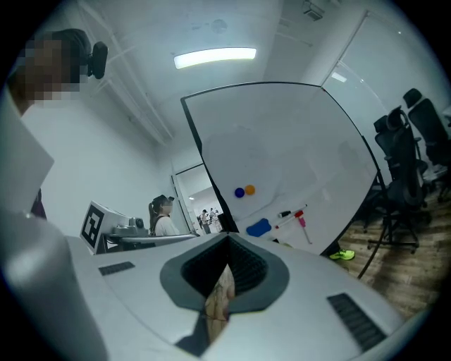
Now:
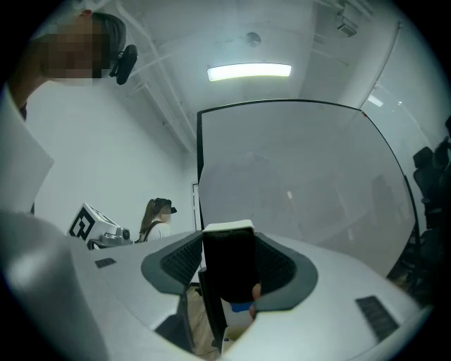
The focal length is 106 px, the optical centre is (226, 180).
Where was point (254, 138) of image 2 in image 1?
[235, 116]
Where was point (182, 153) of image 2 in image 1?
[154, 147]
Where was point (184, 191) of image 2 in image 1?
[164, 185]
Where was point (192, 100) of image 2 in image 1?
[158, 90]
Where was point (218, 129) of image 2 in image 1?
[204, 111]
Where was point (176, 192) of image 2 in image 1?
[156, 187]
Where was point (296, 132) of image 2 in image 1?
[265, 110]
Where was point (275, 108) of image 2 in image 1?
[247, 91]
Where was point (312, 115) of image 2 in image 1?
[276, 95]
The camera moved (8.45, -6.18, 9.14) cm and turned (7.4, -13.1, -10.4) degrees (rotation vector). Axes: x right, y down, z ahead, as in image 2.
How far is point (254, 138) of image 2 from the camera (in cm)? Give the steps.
In image 1: (235, 116)
Lens distortion: too large to triangulate
Depth by eye ≈ 32.6 cm
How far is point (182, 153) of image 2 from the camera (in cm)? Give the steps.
In image 1: (154, 147)
Lens distortion: too large to triangulate
Depth by eye ≈ 300.3 cm
